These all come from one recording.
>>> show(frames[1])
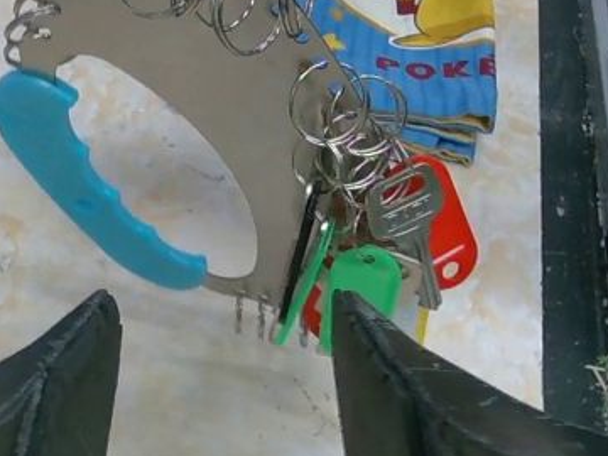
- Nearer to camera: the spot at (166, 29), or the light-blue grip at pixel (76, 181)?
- The spot at (166, 29).
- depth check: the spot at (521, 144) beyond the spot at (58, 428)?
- Yes.
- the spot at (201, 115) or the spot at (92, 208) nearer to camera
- The spot at (201, 115).
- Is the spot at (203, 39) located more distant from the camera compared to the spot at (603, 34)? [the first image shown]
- No.
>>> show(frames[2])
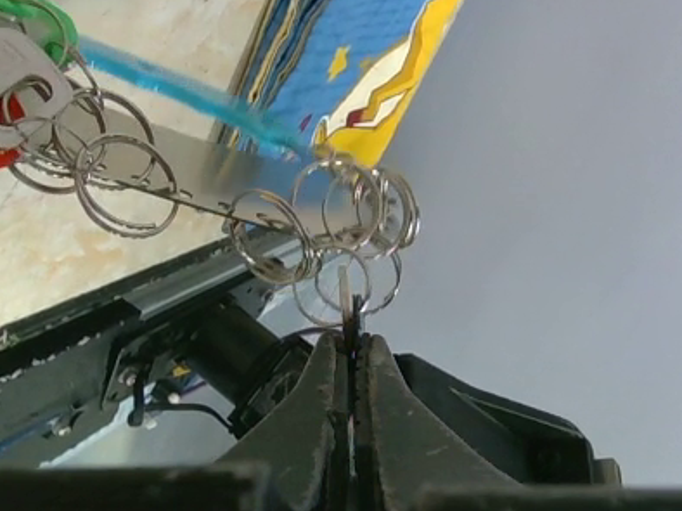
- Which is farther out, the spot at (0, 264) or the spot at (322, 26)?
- The spot at (322, 26).
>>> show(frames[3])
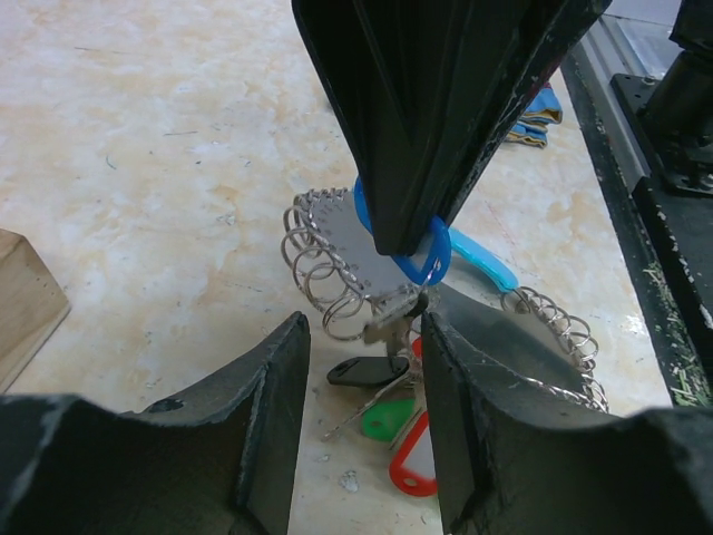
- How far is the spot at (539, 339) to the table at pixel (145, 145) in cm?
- ~29.1 centimeters.
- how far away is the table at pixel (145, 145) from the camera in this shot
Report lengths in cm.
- ~31.2 centimeters.
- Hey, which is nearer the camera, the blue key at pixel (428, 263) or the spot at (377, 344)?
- The blue key at pixel (428, 263).
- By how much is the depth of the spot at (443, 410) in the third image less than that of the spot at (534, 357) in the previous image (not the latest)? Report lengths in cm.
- 64.0 centimeters.
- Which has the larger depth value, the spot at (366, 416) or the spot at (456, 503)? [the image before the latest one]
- The spot at (366, 416).
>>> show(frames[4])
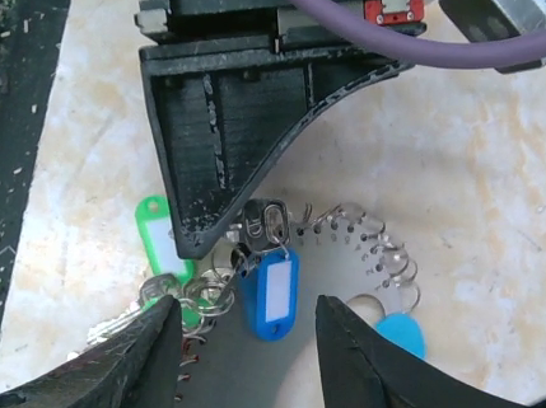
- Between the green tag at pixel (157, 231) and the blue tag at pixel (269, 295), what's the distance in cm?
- ~6.5 centimeters.
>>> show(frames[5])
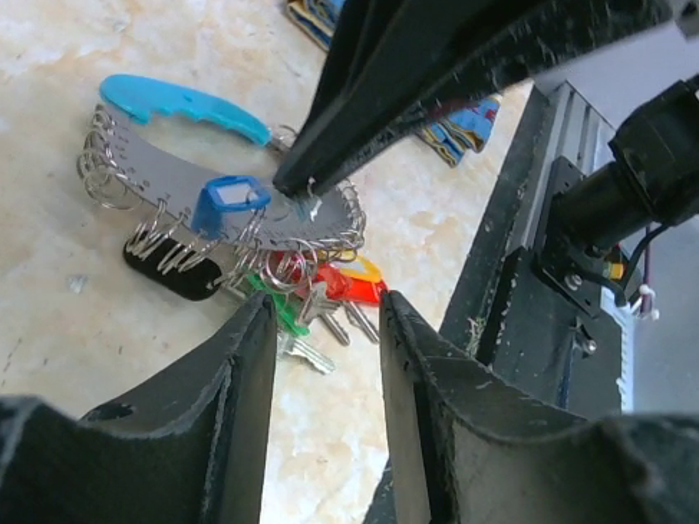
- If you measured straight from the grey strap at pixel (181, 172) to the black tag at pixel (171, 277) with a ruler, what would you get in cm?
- ~5.0 centimeters.
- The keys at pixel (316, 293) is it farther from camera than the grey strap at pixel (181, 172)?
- Yes.
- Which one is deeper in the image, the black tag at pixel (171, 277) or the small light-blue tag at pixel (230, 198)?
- The black tag.
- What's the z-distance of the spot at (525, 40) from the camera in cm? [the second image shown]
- ~65.7 centimeters.
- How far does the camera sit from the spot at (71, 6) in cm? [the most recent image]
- ~30.0 centimeters.
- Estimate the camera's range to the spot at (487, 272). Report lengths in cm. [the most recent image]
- ~44.5 centimeters.
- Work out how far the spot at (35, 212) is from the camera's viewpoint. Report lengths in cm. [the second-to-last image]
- ~24.9 centimeters.
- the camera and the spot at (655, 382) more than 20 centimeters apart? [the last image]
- Yes.
